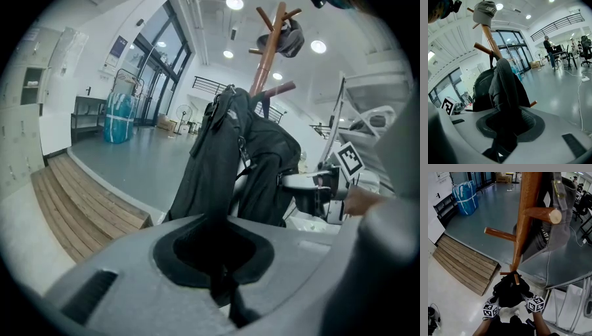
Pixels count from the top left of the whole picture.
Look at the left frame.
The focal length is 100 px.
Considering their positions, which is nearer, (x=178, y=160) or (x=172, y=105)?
(x=178, y=160)

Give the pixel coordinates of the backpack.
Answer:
(256,158)

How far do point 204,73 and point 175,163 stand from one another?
6.166 meters

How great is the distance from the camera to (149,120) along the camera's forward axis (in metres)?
3.634

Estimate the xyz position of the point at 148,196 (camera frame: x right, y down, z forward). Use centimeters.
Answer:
(-57.5, 28.0, 82.7)

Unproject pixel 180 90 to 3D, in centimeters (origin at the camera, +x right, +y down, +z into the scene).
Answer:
(-150.6, -387.0, 421.1)

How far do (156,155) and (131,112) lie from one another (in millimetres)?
1011

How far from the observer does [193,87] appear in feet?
16.453

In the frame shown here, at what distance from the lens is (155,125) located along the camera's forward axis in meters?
4.061

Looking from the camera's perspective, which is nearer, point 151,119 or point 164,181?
point 164,181

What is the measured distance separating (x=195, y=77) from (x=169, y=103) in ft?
8.009

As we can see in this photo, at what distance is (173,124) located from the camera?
4264 mm

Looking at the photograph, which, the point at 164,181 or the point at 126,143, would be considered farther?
the point at 126,143

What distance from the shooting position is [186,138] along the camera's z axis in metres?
4.036

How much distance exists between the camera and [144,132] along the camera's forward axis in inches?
107.56

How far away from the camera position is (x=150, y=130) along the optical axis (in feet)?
10.664

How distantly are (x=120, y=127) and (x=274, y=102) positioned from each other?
6.799m

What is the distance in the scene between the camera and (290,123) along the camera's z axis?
4.320m
